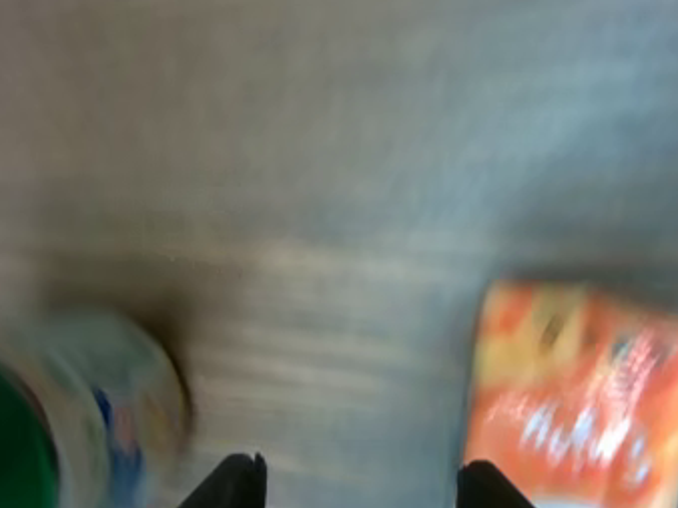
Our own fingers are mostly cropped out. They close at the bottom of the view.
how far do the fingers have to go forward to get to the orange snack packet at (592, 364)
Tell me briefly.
5.3 centimeters from the fingertips.
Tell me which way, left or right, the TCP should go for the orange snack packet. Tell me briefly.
It's right for the orange snack packet.
